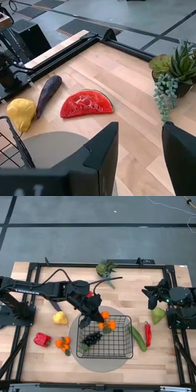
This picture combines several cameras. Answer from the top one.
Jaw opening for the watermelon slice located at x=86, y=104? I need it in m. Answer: roughly 0.068m
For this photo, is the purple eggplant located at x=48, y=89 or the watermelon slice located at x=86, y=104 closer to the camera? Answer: the watermelon slice
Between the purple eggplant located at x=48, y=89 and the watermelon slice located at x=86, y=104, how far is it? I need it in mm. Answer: roughly 184mm
